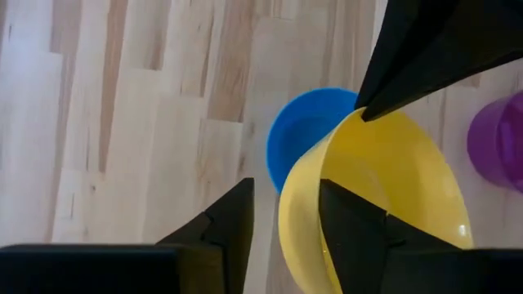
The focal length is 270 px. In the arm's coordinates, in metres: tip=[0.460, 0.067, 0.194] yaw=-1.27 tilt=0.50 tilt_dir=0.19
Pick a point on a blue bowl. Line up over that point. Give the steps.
Blue bowl: at (313, 113)
Spot straight below the gripper: (280, 195)
Error right in the image: about 0.050 m
Error up in the image: about 0.082 m
Image right, in the arm's axes = (cos(yaw), sin(yaw)) = (cos(-1.27), sin(-1.27)) = (0.296, -0.955)
Image up, in the arm's axes = (-sin(yaw), cos(yaw)) = (0.955, 0.296)
Move = error right * image right + error up * image up = 0.050 * (0.296, -0.955) + 0.082 * (0.955, 0.296) = (0.093, -0.023) m
Goal = tip + move = (0.460, 0.067) + (0.093, -0.023) = (0.553, 0.044) m
Length of the move = sqrt(0.093^2 + (-0.023)^2) = 0.096 m
Lined up to begin with (within 0.02 m)? 0.096 >= 0.02, so no
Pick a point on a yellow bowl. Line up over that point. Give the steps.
Yellow bowl: at (386, 143)
Spot straight below the gripper: (280, 195)
Error right in the image: about 0.071 m
Error up in the image: about 0.032 m
Image right, in the arm's axes = (cos(yaw), sin(yaw)) = (cos(-1.27), sin(-1.27)) = (0.296, -0.955)
Image up, in the arm's axes = (-sin(yaw), cos(yaw)) = (0.955, 0.296)
Move = error right * image right + error up * image up = 0.071 * (0.296, -0.955) + 0.032 * (0.955, 0.296) = (0.052, -0.058) m
Goal = tip + move = (0.460, 0.067) + (0.052, -0.058) = (0.512, 0.009) m
Length of the move = sqrt(0.052^2 + (-0.058)^2) = 0.078 m
Lined up to begin with (within 0.02 m)? 0.078 >= 0.02, so no
